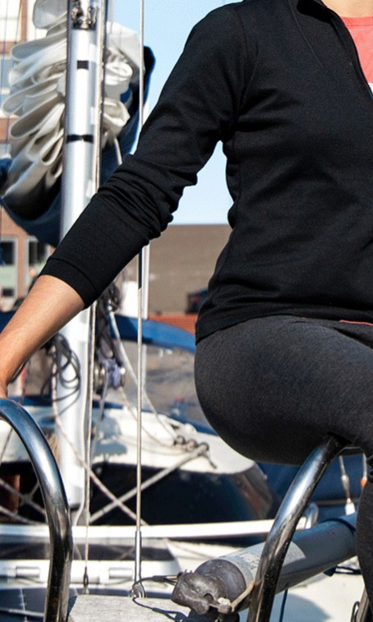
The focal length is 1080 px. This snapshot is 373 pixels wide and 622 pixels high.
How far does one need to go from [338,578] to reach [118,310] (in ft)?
5.14

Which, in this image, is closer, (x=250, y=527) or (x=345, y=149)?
(x=345, y=149)

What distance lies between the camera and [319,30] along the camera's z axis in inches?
65.3

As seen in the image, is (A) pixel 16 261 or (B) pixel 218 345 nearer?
(B) pixel 218 345

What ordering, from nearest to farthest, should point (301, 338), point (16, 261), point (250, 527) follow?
point (301, 338) → point (250, 527) → point (16, 261)

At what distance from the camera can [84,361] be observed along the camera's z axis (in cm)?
448

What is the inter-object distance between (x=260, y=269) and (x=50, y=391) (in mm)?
3299

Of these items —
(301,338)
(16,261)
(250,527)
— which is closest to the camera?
(301,338)

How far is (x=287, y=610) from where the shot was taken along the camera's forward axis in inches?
151

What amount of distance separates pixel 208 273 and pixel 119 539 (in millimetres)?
33851

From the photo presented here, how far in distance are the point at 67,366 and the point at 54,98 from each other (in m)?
1.28

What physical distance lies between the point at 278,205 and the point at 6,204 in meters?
3.82

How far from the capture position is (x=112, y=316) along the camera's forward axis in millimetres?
4893

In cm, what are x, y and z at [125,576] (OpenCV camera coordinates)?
(-22, 97, 398)

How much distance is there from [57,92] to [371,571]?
3884 mm

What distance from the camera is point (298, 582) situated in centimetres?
185

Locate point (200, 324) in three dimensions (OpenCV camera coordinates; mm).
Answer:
(20, 19, 1602)

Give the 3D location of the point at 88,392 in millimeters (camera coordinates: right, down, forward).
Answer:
(-302, 250, 3333)

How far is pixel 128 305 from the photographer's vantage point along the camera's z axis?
11.4 m

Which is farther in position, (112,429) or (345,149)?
(112,429)

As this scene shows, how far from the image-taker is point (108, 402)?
199 inches

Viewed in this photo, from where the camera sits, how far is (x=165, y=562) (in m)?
4.02

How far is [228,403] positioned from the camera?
147 centimetres
